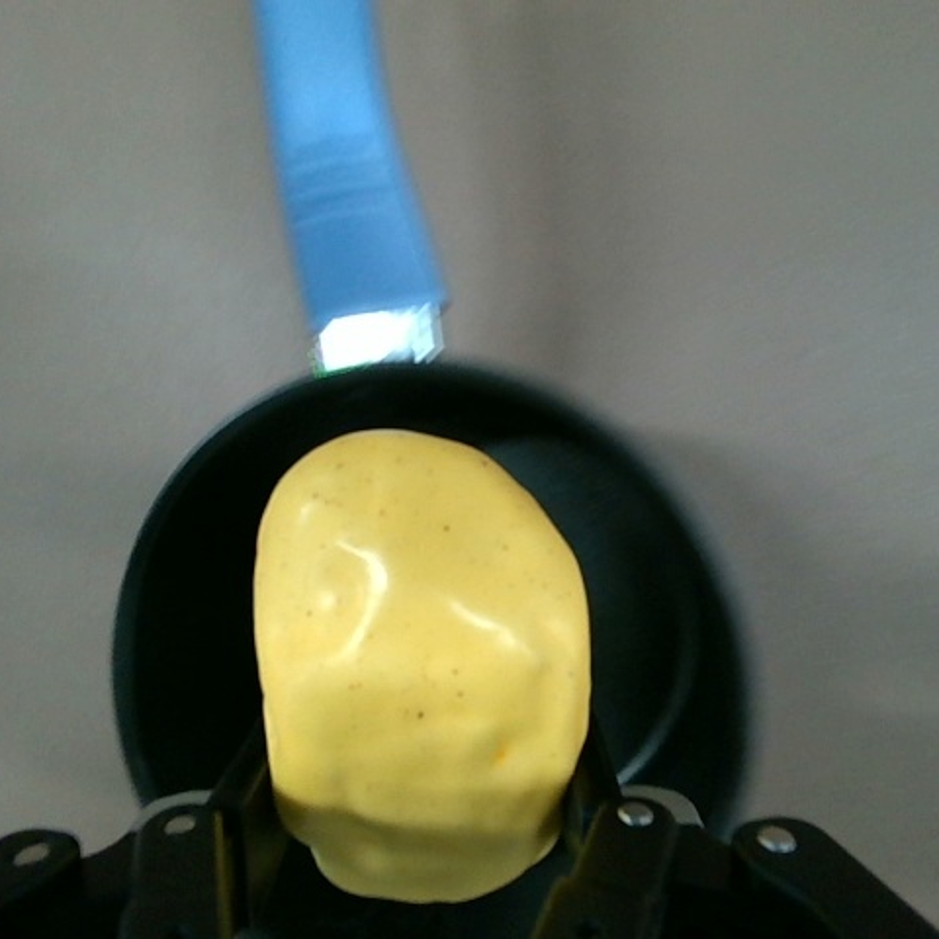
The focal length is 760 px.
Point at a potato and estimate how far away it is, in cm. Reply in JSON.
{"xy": [423, 630], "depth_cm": 12.3}
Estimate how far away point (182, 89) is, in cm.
29.4
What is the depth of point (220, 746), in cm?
23.2
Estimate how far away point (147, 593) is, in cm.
20.8
